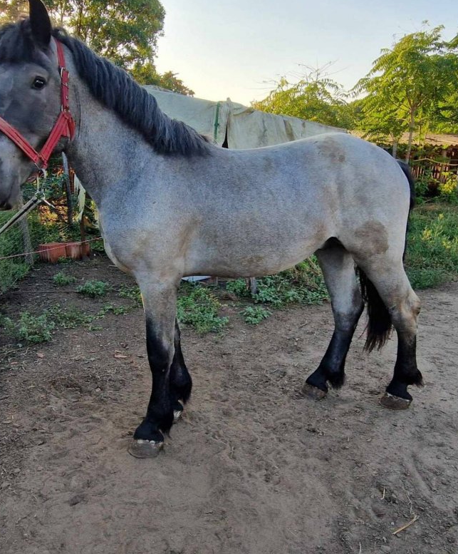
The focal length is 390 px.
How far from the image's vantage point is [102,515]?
1.96 metres

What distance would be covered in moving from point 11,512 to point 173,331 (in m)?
1.23

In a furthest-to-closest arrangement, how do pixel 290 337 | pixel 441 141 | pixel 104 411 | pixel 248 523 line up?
pixel 441 141, pixel 290 337, pixel 104 411, pixel 248 523

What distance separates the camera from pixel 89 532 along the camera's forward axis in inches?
73.4

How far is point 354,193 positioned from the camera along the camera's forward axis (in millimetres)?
2592

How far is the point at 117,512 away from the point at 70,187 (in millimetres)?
6405

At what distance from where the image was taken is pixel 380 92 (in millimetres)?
11704

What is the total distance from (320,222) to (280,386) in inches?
58.0

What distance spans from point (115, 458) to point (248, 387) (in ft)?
4.11

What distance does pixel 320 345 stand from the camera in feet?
13.4

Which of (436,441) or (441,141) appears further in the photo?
(441,141)

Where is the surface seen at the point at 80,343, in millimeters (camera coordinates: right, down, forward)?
(-1465, 654, 3824)

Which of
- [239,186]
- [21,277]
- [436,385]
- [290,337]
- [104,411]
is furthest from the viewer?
[21,277]

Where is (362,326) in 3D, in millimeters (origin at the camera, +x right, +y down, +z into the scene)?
(1597, 590, 4762)

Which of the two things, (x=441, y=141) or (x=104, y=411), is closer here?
(x=104, y=411)

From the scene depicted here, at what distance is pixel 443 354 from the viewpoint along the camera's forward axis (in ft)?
13.2

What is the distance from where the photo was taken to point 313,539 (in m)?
1.90

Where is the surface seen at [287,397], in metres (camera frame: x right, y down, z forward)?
(0.46, 0.96, 3.14)

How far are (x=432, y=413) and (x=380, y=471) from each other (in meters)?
0.90

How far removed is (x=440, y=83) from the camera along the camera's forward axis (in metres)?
11.1

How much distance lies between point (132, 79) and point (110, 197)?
0.69 m

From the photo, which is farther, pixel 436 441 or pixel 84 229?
pixel 84 229

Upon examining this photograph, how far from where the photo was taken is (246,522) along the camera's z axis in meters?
1.97
